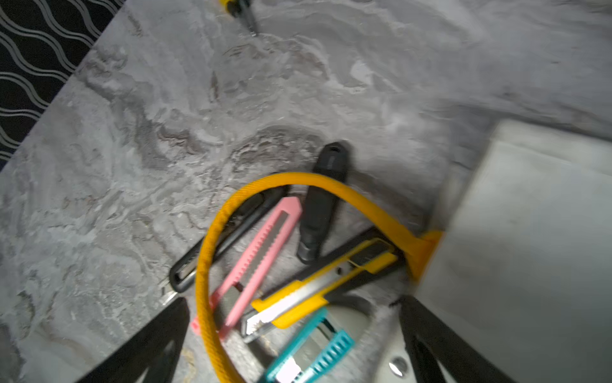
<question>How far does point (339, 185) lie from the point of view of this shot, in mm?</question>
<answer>178</answer>
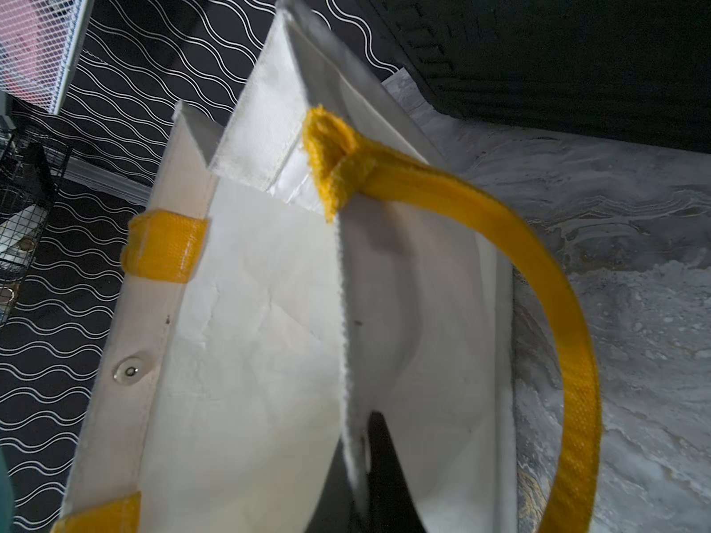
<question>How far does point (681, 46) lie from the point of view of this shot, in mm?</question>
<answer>132</answer>
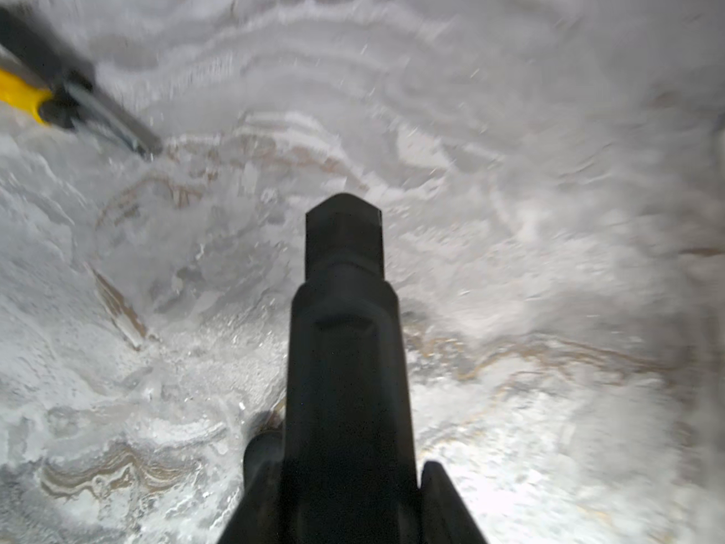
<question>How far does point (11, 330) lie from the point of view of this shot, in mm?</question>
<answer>205</answer>
